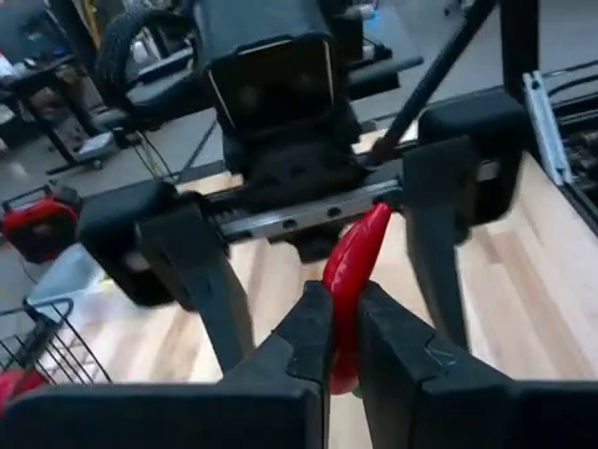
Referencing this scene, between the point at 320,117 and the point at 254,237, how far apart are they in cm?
5.9

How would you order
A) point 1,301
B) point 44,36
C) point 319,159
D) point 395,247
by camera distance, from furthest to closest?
point 44,36, point 1,301, point 395,247, point 319,159

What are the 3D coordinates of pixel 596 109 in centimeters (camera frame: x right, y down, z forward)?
(42.2, -16.4, 56.1)

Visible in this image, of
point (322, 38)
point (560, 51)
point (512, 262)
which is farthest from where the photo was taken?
point (560, 51)

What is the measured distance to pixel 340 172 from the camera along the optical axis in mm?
173

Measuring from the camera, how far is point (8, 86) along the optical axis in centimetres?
371.7

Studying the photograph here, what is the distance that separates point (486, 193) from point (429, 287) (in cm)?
7.2

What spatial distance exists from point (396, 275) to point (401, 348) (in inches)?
16.09

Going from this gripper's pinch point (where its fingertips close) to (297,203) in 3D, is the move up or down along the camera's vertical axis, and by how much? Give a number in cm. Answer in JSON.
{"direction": "up", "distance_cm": 2.9}

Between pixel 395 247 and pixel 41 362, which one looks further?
pixel 41 362

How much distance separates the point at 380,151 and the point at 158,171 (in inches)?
33.34

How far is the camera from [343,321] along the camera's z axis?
0.322 feet

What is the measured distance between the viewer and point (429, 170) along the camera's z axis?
0.149 m

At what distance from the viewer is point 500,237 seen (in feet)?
1.505

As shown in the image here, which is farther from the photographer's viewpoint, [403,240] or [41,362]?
[41,362]

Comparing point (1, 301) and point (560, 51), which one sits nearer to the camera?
point (1, 301)

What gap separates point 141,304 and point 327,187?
0.342 feet

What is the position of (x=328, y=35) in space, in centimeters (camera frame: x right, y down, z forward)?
(1.0, -6.6, 14.1)

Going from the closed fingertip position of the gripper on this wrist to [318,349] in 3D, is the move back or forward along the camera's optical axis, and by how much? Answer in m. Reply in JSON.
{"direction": "back", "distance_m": 0.039}

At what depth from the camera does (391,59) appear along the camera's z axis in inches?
34.83

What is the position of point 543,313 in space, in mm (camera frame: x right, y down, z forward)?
(227, 82, 366)

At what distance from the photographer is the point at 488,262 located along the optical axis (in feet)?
1.430

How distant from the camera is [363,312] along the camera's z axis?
0.090m

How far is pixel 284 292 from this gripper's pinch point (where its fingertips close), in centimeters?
40.2

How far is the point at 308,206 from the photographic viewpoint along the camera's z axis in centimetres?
17.7

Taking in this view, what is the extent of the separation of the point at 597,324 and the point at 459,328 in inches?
11.92

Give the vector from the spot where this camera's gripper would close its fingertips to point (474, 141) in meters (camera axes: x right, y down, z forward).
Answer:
(0.055, -0.052, 0.043)
